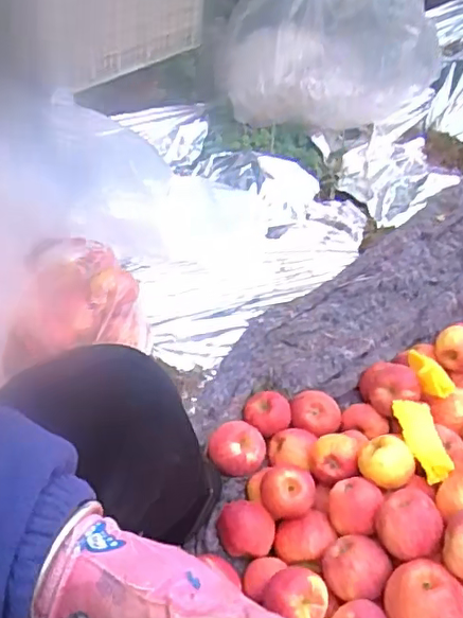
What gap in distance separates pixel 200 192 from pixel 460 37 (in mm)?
1454

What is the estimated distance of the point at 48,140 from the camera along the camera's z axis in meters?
1.296

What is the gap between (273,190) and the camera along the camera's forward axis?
1.322 metres

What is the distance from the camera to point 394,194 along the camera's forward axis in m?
1.417

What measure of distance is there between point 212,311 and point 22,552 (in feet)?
2.877

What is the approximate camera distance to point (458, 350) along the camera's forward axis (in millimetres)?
1036

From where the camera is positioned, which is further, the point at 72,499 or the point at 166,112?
the point at 166,112

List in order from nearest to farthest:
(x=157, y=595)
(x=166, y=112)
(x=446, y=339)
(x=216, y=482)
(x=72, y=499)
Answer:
(x=157, y=595) → (x=72, y=499) → (x=216, y=482) → (x=446, y=339) → (x=166, y=112)

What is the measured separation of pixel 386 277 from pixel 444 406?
35.0 cm

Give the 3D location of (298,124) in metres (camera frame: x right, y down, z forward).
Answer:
(0.155, -0.432, 1.505)

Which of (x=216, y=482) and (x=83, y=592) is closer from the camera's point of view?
(x=83, y=592)

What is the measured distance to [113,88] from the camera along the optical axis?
1.532 m

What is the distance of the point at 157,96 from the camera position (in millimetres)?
1540

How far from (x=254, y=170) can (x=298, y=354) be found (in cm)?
45.5

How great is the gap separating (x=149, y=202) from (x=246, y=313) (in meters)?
0.293

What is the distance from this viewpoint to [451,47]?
7.278 ft

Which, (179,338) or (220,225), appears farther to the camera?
(220,225)

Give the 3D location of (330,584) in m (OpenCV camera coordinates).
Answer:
(0.124, 0.347, 0.746)

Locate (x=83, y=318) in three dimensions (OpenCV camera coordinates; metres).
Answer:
(-0.238, 0.016, 0.970)

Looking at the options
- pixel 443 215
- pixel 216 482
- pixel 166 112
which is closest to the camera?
pixel 216 482

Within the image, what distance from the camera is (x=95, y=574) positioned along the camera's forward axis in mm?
275

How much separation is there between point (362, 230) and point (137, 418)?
0.919 meters

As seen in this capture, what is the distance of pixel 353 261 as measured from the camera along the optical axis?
124.5 centimetres
